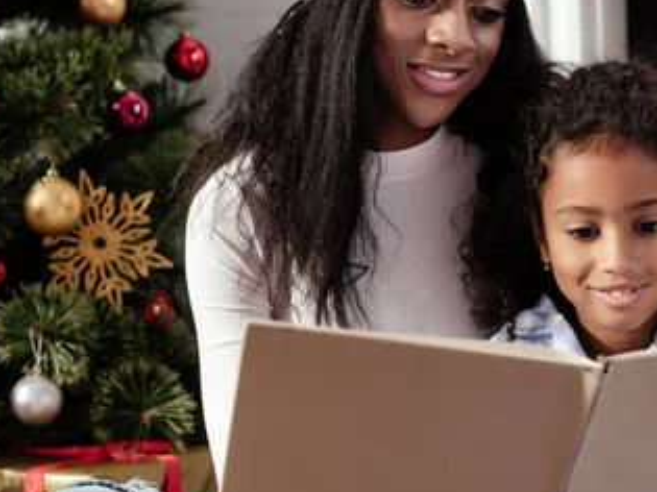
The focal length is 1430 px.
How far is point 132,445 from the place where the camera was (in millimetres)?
1961

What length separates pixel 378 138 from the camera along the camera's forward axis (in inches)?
61.4

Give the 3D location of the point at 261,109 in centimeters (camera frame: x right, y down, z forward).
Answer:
(-7, -15, 156)

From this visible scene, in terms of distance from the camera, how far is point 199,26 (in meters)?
2.56

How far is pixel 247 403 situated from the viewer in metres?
0.93

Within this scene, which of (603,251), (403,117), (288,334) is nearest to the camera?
(288,334)

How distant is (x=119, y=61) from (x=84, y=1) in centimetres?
11

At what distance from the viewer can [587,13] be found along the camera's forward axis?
2.30 metres

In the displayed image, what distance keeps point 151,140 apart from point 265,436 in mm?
1326

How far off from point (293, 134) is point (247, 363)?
64 cm

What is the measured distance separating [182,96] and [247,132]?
0.79 metres

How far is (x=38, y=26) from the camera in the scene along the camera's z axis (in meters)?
2.21

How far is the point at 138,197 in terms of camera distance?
206cm

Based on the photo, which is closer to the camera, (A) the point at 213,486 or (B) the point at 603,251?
(B) the point at 603,251

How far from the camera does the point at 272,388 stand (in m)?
0.93

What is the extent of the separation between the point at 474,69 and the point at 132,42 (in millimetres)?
850

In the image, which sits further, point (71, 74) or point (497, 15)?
point (71, 74)

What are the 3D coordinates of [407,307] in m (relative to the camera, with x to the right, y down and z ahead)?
(0.08, 0.07, 1.51)

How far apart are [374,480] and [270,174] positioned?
0.58 m

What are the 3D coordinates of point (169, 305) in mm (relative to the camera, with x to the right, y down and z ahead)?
(-230, 87, 2086)

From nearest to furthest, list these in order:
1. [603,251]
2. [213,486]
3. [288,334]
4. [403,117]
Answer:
1. [288,334]
2. [603,251]
3. [403,117]
4. [213,486]

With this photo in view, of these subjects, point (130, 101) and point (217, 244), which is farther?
point (130, 101)

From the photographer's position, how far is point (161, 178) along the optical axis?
2108mm
